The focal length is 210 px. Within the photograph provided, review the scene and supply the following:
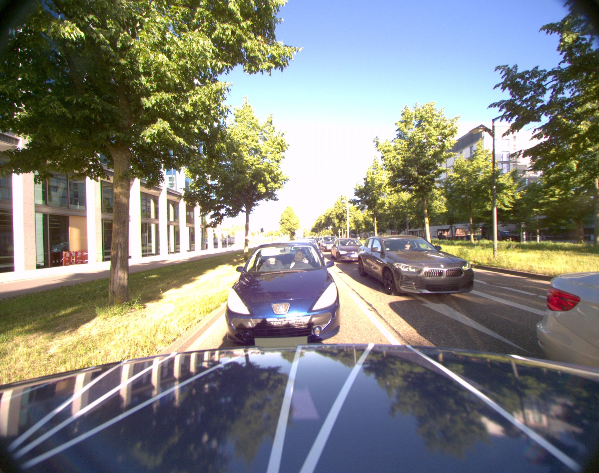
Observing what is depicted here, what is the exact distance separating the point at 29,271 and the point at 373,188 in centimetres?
2563

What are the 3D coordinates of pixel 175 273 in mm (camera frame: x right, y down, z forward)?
(-6113, 1688, 10279)

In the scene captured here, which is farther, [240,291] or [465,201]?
[465,201]

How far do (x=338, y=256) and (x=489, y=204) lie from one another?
24272 mm

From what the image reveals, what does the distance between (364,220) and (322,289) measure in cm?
6332

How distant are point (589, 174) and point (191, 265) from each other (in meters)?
26.3

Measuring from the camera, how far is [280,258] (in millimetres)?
4313

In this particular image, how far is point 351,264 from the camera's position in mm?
12410

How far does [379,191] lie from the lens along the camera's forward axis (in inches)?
938

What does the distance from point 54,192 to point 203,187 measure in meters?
13.8

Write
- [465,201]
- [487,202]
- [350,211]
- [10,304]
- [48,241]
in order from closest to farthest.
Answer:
1. [10,304]
2. [48,241]
3. [487,202]
4. [465,201]
5. [350,211]

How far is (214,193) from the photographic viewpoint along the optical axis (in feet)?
45.0

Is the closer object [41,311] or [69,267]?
[41,311]

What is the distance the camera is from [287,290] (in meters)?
3.16

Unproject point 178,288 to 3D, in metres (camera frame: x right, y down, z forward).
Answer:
(-4.12, 1.68, 7.08)

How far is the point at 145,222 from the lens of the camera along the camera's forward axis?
22.0m

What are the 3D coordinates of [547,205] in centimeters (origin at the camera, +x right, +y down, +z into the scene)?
(2800, -373, 2386)

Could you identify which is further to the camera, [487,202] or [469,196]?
[469,196]

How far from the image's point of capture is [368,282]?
743 cm

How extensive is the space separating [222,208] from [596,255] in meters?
22.2

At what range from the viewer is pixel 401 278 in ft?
15.8

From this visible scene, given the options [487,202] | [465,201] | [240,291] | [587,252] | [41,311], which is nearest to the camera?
[240,291]

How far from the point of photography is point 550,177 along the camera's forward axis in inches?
639
